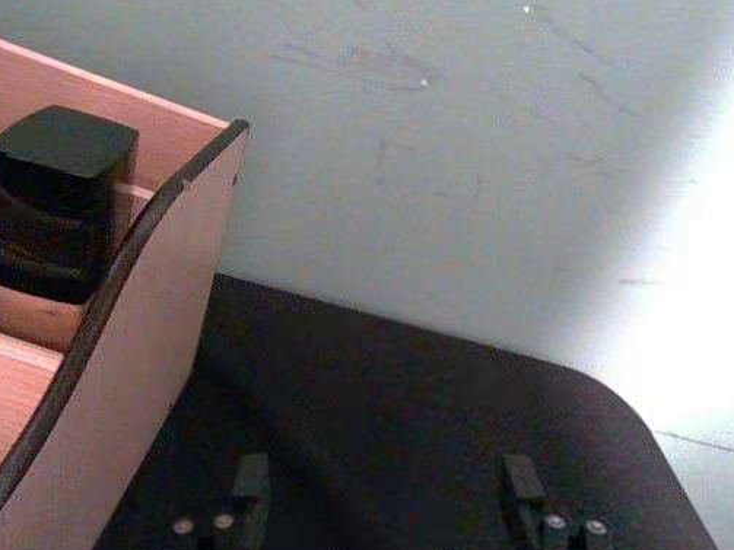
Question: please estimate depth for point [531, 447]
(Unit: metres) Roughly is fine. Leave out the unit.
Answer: 0.35

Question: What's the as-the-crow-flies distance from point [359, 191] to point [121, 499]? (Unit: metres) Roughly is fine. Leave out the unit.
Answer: 0.21

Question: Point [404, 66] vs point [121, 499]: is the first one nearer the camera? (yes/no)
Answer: No

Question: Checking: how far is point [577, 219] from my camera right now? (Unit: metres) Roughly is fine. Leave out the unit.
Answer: 0.37

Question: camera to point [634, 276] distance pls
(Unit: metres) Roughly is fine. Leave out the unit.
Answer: 0.39

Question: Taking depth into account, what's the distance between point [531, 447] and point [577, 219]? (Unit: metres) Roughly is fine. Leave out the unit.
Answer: 0.15

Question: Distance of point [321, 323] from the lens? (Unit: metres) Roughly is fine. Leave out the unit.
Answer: 0.37

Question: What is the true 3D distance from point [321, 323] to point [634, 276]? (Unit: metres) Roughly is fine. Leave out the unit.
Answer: 0.22

